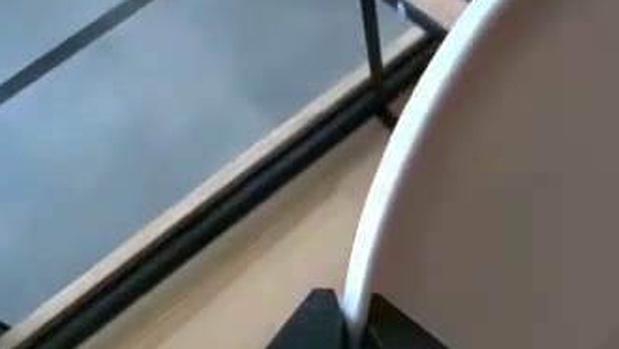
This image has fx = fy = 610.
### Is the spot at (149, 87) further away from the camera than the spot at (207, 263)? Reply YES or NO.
YES.

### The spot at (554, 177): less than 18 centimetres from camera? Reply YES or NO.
YES.

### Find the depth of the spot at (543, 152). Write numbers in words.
Eleven centimetres.

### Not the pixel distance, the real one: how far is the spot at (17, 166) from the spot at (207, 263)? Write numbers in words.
One hundred forty-two centimetres.

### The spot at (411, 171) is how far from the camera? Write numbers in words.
Ten centimetres.

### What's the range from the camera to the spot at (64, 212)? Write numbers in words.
One hundred fifty-four centimetres.

